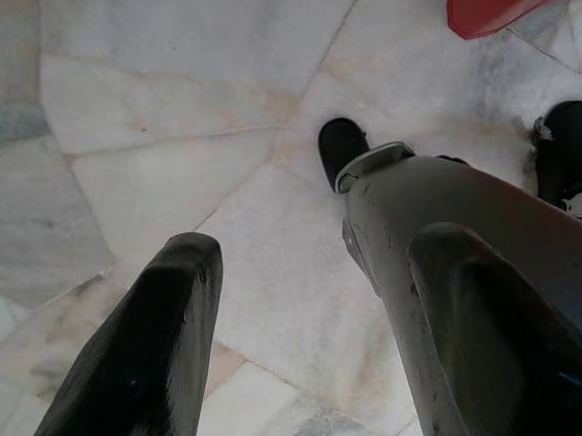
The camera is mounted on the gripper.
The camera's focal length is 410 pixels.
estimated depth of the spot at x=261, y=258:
25.8 inches.
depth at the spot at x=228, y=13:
22.4 inches.
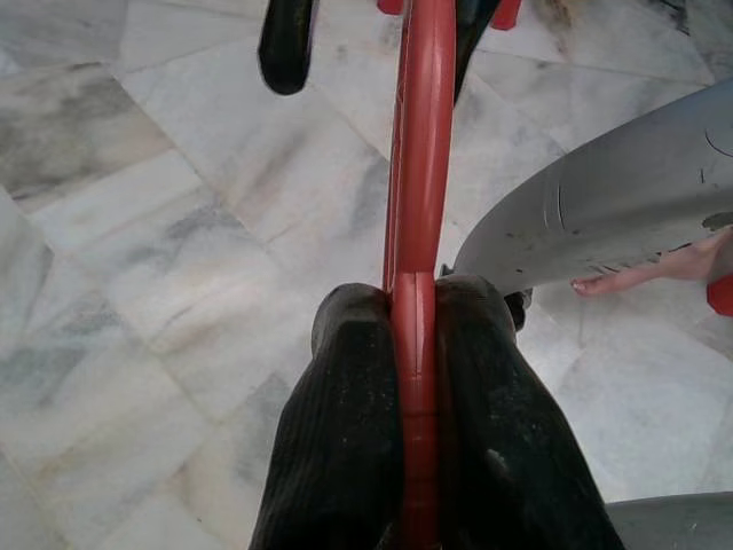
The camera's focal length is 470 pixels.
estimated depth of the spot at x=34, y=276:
35.3 inches.
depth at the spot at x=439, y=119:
3.2 inches.
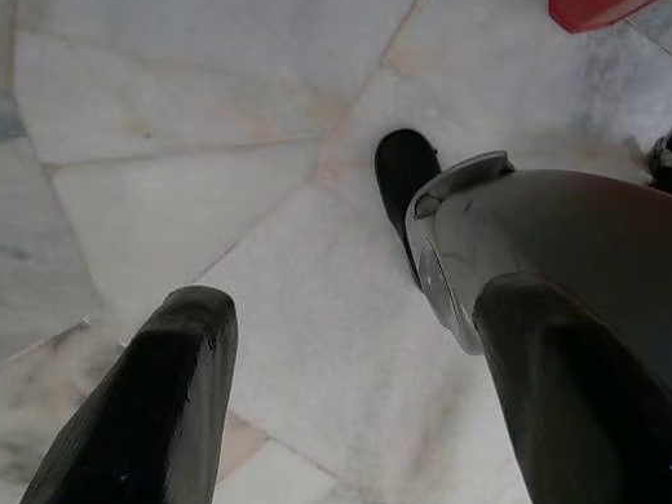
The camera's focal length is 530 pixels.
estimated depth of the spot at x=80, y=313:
25.9 inches.
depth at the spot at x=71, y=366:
26.6 inches.
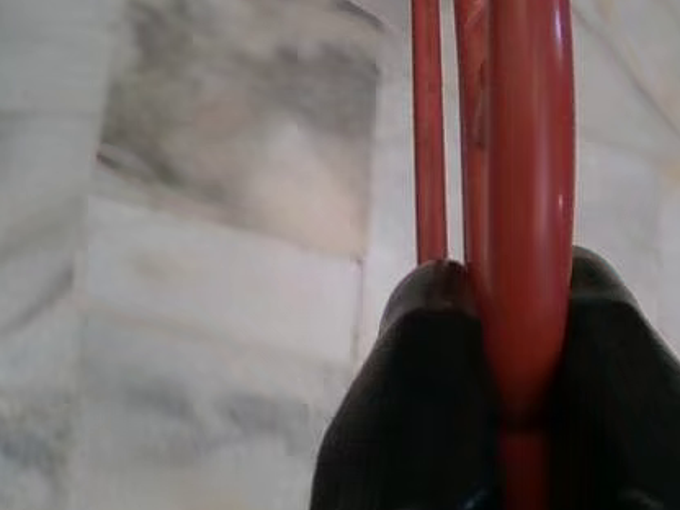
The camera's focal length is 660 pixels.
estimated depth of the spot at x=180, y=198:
29.7 inches.
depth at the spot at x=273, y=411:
27.2 inches.
